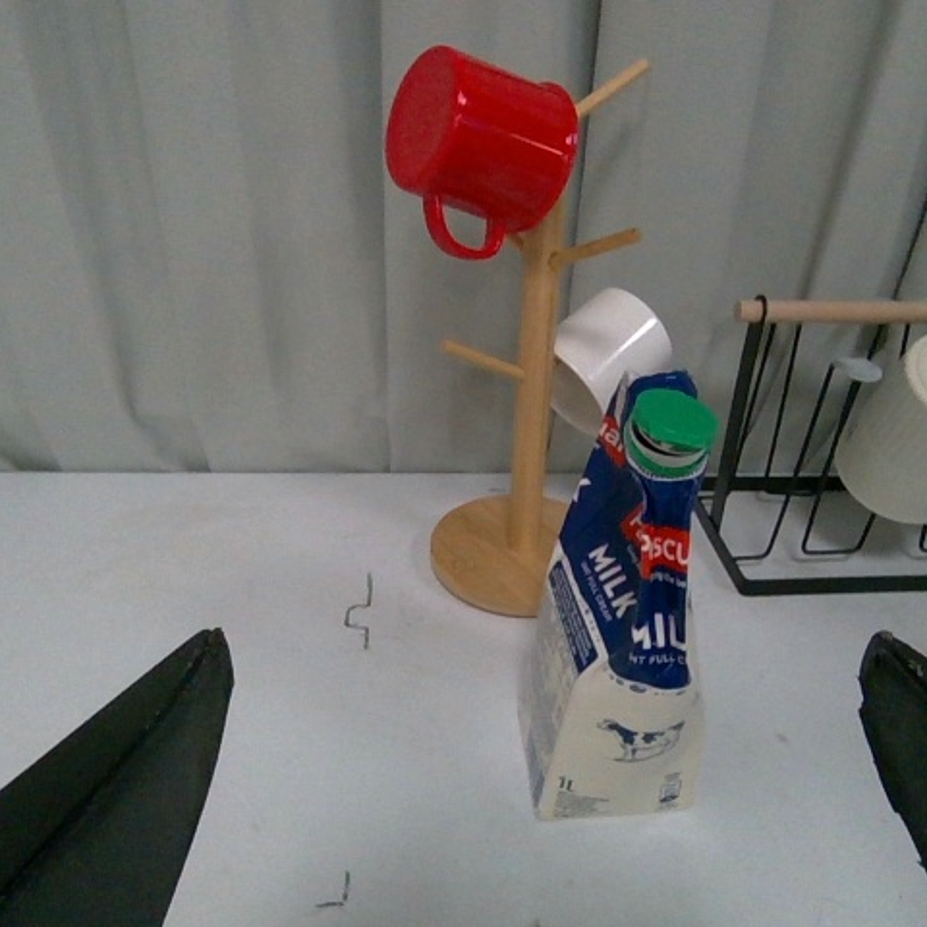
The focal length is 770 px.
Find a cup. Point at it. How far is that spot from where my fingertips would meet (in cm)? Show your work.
Where the fingertips would meet: pixel (528, 637), depth ≈ 10.2 cm
Cup: pixel (481, 140), depth ≈ 34.3 cm
Forward = object depth − fingertip depth = 34.3 − 10.2 = 24.1 cm
Right of the fingertips ≈ 0.0 cm
Down from the fingertips ≈ -17.1 cm
Straight-line distance = √(forward² + right² + down²) = √(24.1² + 0.0² + (-17.1)²) = 29.6 cm
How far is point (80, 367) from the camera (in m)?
0.546
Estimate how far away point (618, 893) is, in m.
0.331
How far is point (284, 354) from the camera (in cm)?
54.5
